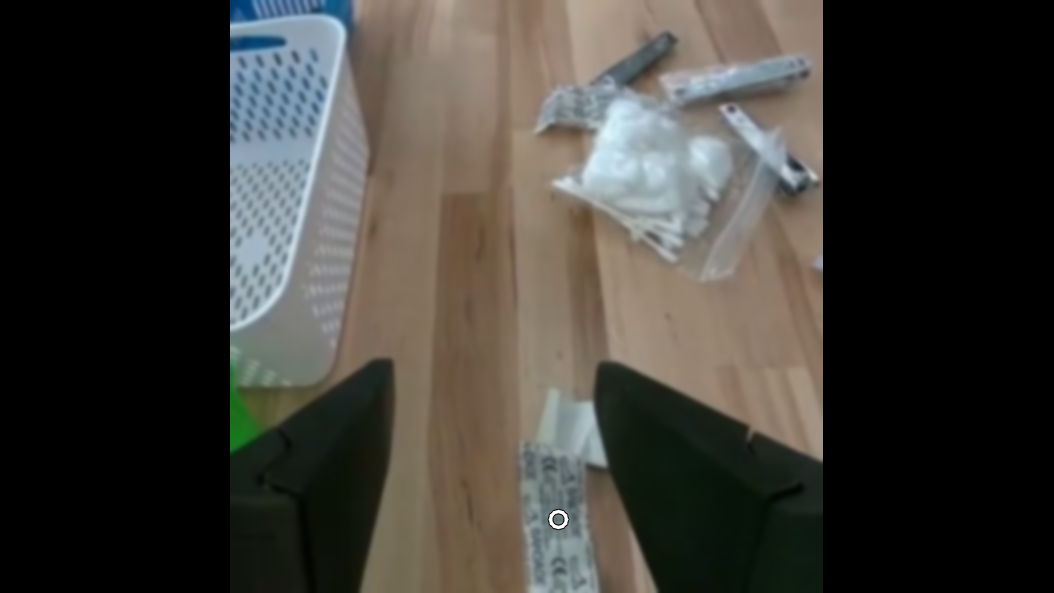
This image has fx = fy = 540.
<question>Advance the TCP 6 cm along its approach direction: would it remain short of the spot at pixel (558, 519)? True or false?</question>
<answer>true</answer>
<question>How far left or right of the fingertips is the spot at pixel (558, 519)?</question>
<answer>right by 3.6 cm</answer>
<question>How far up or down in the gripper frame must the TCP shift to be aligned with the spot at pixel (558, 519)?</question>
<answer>down by 11.1 cm</answer>
